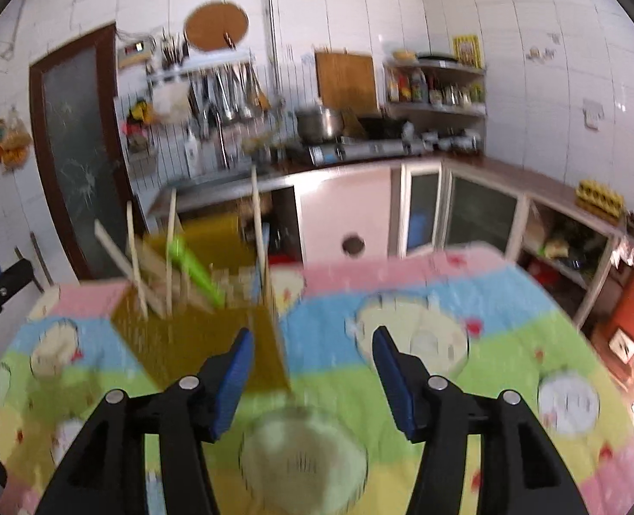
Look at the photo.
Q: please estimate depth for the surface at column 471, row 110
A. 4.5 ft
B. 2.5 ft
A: A.
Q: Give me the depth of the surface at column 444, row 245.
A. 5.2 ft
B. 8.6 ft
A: A.
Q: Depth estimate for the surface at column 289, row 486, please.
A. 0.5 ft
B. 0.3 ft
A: A.
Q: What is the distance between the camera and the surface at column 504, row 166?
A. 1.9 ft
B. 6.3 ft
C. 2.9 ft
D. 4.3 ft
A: D.
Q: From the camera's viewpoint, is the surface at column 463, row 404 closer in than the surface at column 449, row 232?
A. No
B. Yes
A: B.
